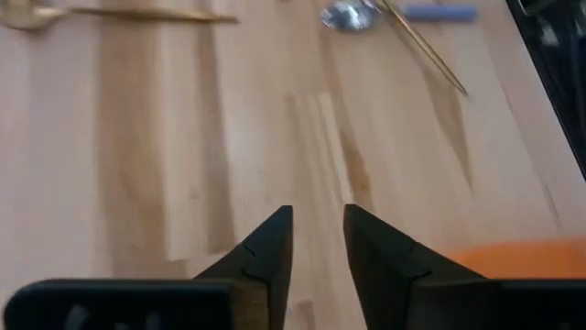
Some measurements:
### A box must be placed so both the slim all-gold spoon seen at (128, 13) and the purple-blue handle seen at (441, 13) are to its left in the image. Which one should it sit just beside, the purple-blue handle seen at (441, 13) or the slim all-gold spoon seen at (128, 13)?
A: the slim all-gold spoon
B: the purple-blue handle
B: the purple-blue handle

### If the slim all-gold spoon seen at (128, 13) were pulled directly toward the purple-blue handle seen at (441, 13), would it move to the left or right in the image?
A: left
B: right
B: right

